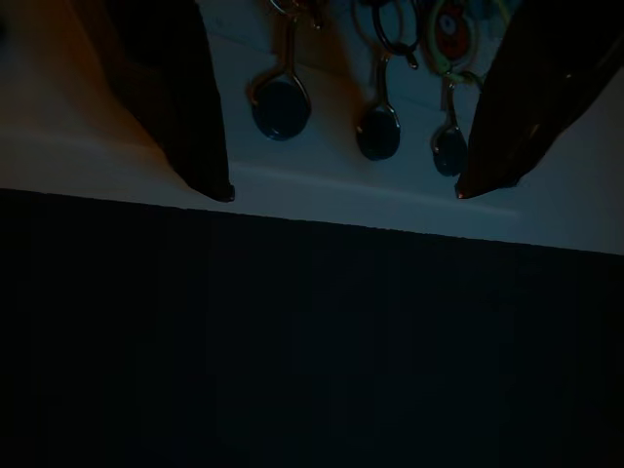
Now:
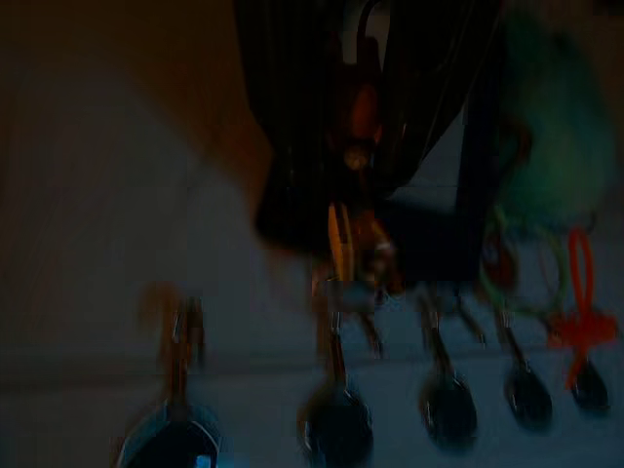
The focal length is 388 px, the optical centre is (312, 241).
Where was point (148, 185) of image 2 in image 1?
out of view
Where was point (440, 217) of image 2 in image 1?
out of view
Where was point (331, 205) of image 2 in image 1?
out of view
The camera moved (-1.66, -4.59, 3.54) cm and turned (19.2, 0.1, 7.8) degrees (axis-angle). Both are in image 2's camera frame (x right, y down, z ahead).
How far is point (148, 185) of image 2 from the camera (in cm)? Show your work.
In image 1: out of view, so can't triangulate
Estimated depth ≈ 11.5 cm
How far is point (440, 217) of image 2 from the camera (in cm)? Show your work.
In image 1: out of view, so can't triangulate
Estimated depth ≈ 12.8 cm
